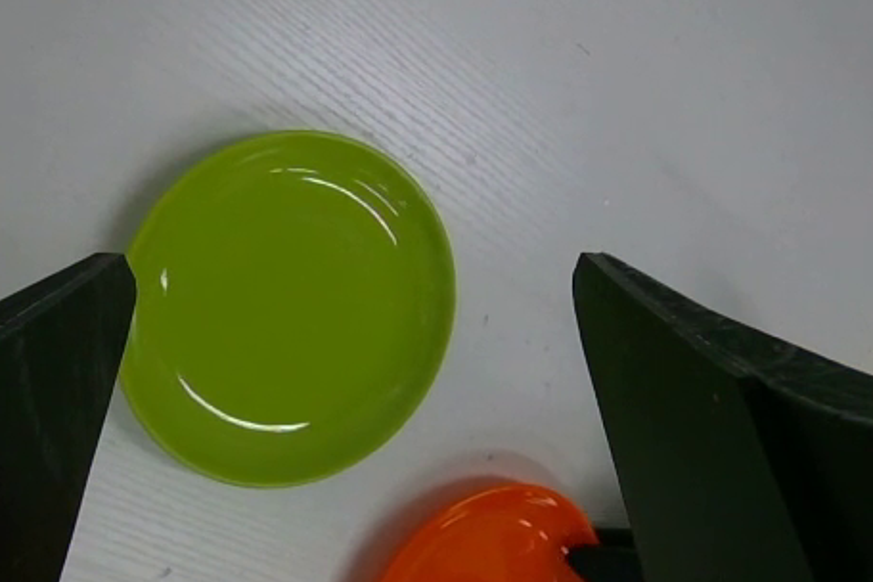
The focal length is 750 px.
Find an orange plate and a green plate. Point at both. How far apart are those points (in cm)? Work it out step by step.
Orange plate: pixel (481, 569), depth ≈ 37.4 cm
Green plate: pixel (293, 267), depth ≈ 31.9 cm
Offset across the image ≈ 18.1 cm
Depth offset = 37.4 - 31.9 = 5.5 cm
Distance = sqrt(offset across the image^2 + depth offset^2) = sqrt(18.1^2 + 5.5^2) = 18.9 cm
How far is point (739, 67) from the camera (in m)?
0.440
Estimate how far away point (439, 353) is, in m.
0.345
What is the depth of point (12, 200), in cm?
27.6
